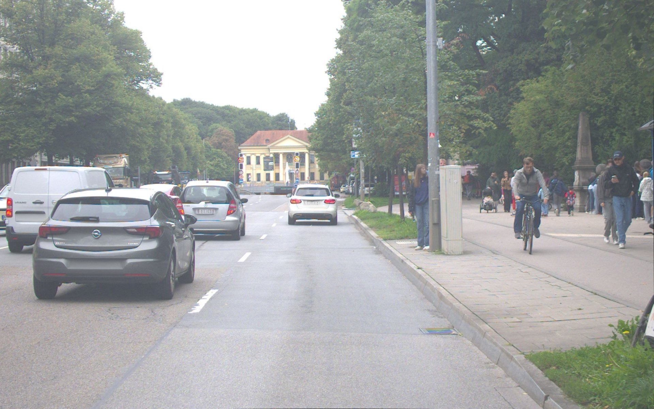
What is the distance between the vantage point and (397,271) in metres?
20.1

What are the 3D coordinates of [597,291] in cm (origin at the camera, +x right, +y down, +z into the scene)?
(328, 109, 1404)

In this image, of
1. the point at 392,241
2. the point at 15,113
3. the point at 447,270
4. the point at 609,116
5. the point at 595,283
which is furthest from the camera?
the point at 15,113

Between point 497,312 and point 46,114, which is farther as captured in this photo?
point 46,114

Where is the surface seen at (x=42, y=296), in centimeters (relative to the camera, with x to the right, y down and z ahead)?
(-350, 119, 1448)

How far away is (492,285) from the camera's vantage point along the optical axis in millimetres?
15397

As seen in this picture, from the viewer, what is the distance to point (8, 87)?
79927 mm

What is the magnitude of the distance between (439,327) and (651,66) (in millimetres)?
5623

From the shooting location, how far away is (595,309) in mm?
12300

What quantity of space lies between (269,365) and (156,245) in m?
4.73

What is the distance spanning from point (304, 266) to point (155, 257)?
6709 mm

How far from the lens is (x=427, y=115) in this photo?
27.8 m

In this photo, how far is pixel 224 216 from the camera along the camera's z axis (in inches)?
1172

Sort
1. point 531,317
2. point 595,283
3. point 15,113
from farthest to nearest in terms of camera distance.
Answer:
point 15,113
point 595,283
point 531,317

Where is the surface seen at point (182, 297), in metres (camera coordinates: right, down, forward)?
(-1.84, 1.24, 15.00)

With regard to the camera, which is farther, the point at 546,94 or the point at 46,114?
the point at 46,114

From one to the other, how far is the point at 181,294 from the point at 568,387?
26.9ft

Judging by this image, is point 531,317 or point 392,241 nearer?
point 531,317

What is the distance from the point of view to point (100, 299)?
1464 cm

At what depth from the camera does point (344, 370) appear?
9506 mm

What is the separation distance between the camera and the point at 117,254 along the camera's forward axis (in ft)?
45.9

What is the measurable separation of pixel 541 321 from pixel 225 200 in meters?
18.8

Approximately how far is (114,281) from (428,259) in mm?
7527
